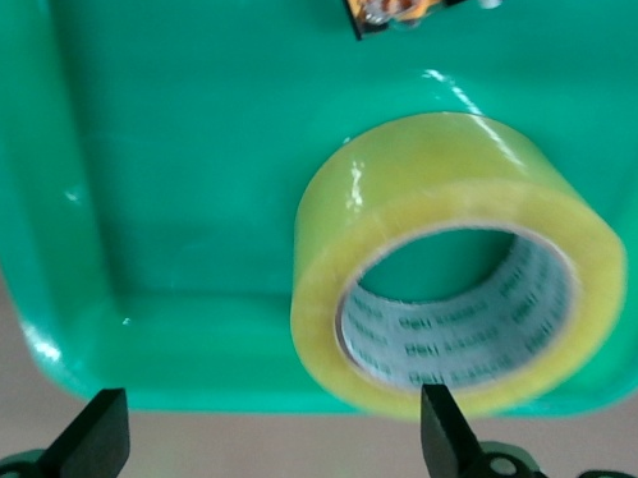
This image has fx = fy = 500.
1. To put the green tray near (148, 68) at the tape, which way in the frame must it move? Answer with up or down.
down
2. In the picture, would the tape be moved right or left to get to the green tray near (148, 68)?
left
